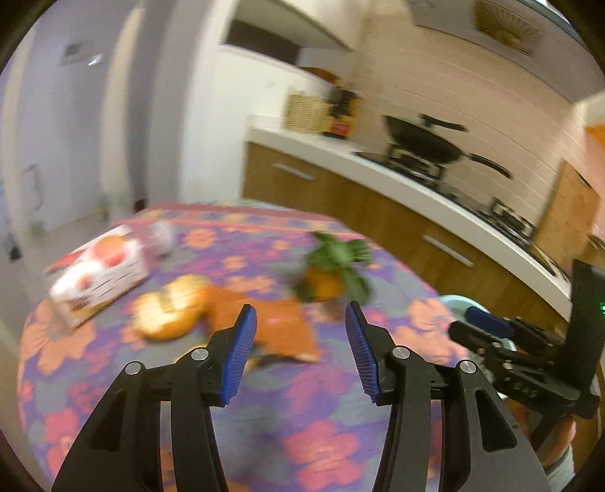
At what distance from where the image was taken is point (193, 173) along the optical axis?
24.47 inches

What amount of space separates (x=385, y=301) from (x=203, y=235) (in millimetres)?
283

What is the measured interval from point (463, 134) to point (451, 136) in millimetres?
61

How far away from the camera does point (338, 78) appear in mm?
920

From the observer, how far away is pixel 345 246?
9.53 inches

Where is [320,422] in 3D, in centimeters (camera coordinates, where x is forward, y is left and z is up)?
(15.5, -1.6, -14.8)

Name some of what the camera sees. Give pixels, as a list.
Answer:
- white carton (99, 279)

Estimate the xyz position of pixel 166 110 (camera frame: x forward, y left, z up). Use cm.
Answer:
(54.0, 41.9, 42.2)

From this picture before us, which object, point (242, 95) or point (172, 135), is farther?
point (242, 95)

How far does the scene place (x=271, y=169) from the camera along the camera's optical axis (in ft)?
2.34

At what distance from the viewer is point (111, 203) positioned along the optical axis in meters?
0.68

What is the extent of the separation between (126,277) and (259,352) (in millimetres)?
162

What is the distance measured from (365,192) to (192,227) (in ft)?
1.37

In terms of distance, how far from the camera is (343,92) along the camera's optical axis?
34.85 inches

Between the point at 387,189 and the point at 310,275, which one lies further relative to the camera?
the point at 387,189

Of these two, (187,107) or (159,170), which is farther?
(159,170)

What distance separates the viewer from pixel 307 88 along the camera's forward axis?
0.81m

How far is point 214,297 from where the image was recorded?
0.20m
